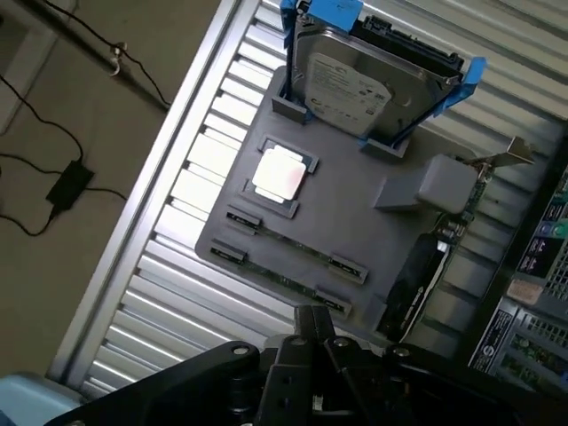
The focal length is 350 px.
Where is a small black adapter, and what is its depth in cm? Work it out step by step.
Position in the image: (74, 181)
Opposite edges: (53, 207), (84, 167)
Size in pixels = sqrt((84 - 53)^2 + (207 - 167)^2) = 51 px
Real size: about 17.5 cm
Distance = focal length * real size / size in pixels = 350 * 17.5 / 51 = 120.1 cm
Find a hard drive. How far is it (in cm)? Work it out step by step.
Position in the image: (369, 80)
Opposite edges: (295, 44), (434, 107)
Size in pixels = sqrt((434 - 295)^2 + (107 - 44)^2) = 153 px
Real size: about 9.8 cm
Distance = focal length * real size / size in pixels = 350 * 9.8 / 153 = 22.4 cm
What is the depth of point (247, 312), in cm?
35.1
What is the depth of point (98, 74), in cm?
120.2
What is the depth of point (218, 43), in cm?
35.4
